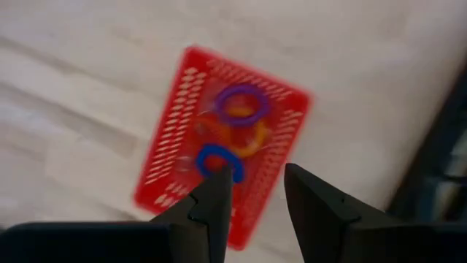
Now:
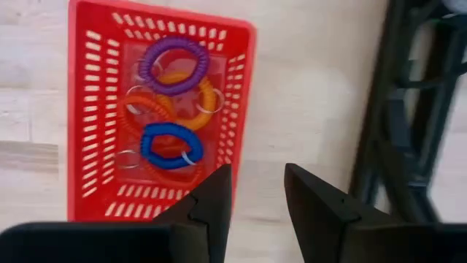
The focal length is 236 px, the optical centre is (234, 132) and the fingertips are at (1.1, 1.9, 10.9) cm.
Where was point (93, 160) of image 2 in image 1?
[160, 158]
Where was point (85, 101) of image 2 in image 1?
[169, 117]
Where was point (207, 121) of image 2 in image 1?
[254, 153]
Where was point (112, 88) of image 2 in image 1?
[190, 108]
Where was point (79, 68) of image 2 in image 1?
[175, 94]
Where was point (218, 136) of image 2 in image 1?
[260, 169]
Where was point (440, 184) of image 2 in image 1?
out of view
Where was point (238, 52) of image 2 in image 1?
[295, 108]
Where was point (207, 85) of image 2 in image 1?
[262, 125]
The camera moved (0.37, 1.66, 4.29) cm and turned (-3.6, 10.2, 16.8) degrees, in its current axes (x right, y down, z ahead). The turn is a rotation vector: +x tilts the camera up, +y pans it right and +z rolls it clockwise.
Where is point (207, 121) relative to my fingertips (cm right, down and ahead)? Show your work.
In image 1: (254, 153)
Lens distortion: small
Without the rotation = (254, 153) rotated by (3.6, -10.2, -16.8) degrees = (216, 138)
Disparity in y = 138 - 121 = 17 px
Pixels from centre = 138 - 132 = 6 px
Depth = (focal length * move down - pixels from centre * move ahead) / disparity = (236 * 1.66 - 6 * 4.29) / 17 = (391.76 - 25.74) / 17 = 366.02 / 17 = 21.5 cm
Right of the camera = (x - centre x) * depth / focal length = (207 - 234) * 21.5 / 236 = -2.5 cm
Down from the camera = (y - centre y) * depth / focal length = (121 - 132) * 21.5 / 236 = -1.0 cm
Offset = (right, down, depth) - fingertips = (-2.5, -1.0, 21.5) - (1.1, 1.9, 10.9) = (-3.6, -2.9, 10.6) cm
Would closing now pinch that exact spot? no
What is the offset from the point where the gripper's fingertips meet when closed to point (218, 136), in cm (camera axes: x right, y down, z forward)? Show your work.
In image 1: (260, 169)
Lens distortion: small
Without the rotation = (260, 169) rotated by (3.6, -10.2, -16.8) degrees = (226, 151)
Disparity in y = 151 - 136 = 15 px
Pixels from centre = 151 - 132 = 19 px
Depth = (focal length * move down - pixels from centre * move ahead) / disparity = (236 * 1.66 - 19 * 4.29) / 15 = (391.76 - 81.51) / 15 = 310.25 / 15 = 20.7 cm
Right of the camera = (x - centre x) * depth / focal length = (218 - 234) * 20.7 / 236 = -1.4 cm
Down from the camera = (y - centre y) * depth / focal length = (136 - 132) * 20.7 / 236 = 0.4 cm
Offset = (right, down, depth) - fingertips = (-1.4, 0.4, 20.7) - (1.1, 1.9, 10.9) = (-2.5, -1.5, 9.8) cm
Would closing now pinch that exact spot? no
